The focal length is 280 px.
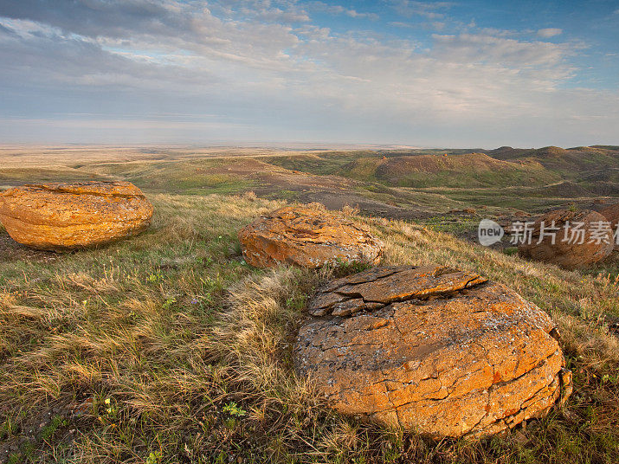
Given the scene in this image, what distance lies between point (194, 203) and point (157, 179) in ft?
113

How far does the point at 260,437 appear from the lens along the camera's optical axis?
7.86 feet

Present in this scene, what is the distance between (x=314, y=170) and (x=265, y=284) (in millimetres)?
65931

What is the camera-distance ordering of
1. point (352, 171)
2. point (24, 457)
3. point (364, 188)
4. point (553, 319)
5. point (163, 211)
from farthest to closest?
point (352, 171)
point (364, 188)
point (163, 211)
point (553, 319)
point (24, 457)

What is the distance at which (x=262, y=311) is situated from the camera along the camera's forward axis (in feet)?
12.0

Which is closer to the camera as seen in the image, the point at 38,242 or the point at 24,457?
the point at 24,457

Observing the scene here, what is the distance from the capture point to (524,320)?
120 inches

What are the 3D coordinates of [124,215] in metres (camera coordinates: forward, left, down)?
(8.24, 5.21, -0.45)

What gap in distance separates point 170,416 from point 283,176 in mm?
41180

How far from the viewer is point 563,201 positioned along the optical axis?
2977 cm

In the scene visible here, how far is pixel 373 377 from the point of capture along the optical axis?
8.45ft

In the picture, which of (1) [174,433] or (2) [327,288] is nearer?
(1) [174,433]

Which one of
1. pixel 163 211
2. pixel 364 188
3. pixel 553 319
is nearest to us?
pixel 553 319

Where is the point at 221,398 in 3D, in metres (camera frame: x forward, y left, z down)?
(2.70, 0.82, 1.57)

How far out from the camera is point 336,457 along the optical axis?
7.00ft

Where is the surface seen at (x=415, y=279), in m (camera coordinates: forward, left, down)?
(3.77, -1.47, 0.65)

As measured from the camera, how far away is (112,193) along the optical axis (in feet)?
28.0

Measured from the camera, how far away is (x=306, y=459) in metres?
2.21

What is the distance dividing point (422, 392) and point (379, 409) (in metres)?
0.42

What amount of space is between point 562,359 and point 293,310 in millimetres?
3076

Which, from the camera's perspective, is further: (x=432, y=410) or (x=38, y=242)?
(x=38, y=242)

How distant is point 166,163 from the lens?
224ft

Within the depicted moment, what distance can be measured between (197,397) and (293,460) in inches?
44.1
